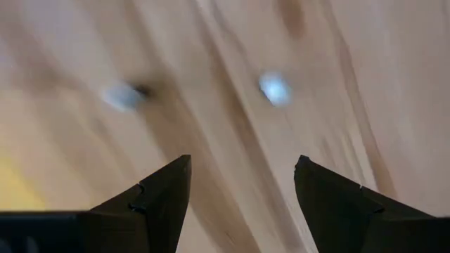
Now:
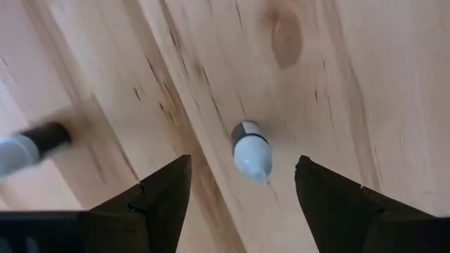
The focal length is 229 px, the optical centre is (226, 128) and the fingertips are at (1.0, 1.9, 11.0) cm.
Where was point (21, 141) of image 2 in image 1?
[122, 91]
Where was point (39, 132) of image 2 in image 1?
[132, 85]
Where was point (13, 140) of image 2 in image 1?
[117, 89]
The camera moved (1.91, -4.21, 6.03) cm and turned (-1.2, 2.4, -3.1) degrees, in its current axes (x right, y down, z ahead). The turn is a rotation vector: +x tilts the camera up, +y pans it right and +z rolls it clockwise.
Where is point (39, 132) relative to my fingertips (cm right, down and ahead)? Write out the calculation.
Match in image 1: (132, 85)
Lens distortion: small
Without the rotation = (132, 85) rotated by (1.2, -2.4, 3.1) degrees = (123, 74)
Disparity in x = 123 - 39 = 84 px
Pixels from centre = 123 - 226 = -103 px
Depth = (focal length * move right - pixels from centre * move ahead) / disparity = (229 * 1.91 - (-103) * 6.03) / 84 = (437.39 - (-621.09)) / 84 = 1058.48 / 84 = 12.6 cm
Right of the camera ≈ -10.5 cm
Down from the camera ≈ 0.2 cm
From the fingertips = (right, down, depth) - fingertips = (-10.5, 0.2, 12.6) - (1.0, 1.9, 11.0) = (-11.5, -1.7, 1.6) cm
Would closing now pinch that exact spot? no
